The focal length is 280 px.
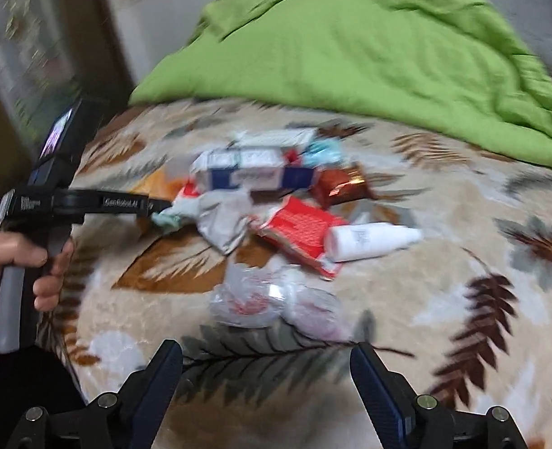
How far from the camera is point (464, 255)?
0.226m

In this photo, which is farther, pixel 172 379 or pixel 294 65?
pixel 294 65

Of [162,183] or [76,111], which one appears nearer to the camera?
[76,111]

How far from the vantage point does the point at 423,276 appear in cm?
21.4

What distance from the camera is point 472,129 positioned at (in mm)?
398

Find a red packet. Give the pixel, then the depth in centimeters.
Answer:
(299, 227), 25.2 centimeters

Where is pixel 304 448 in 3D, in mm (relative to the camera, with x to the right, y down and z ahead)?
(19, 138, 131)

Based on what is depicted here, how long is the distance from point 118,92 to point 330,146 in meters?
1.101

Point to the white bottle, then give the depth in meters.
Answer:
(370, 241), 0.223 meters

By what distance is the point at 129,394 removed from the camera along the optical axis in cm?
6.4

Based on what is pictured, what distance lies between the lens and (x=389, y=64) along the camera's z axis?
48.5 cm

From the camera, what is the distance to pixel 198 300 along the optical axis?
0.217 metres

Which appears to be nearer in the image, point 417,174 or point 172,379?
point 172,379

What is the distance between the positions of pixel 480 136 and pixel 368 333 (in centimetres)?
45.2

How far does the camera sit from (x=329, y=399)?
151mm

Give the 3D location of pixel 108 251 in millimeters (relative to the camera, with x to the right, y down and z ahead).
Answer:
(-190, 24, 274)

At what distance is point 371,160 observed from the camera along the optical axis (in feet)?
1.199

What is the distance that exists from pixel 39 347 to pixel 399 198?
1.450 ft

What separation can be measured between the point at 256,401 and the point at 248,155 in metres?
0.214

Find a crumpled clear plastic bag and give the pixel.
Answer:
(271, 297)
